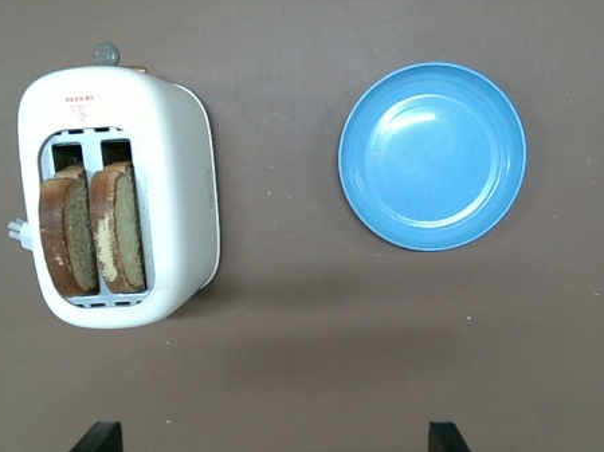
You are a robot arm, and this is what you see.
### Which edge of the photo, left or right, is the white toaster nearer to?
Left

### If the camera image were mistakenly flipped horizontally, would the white toaster appear to the right or left of the gripper?
Right

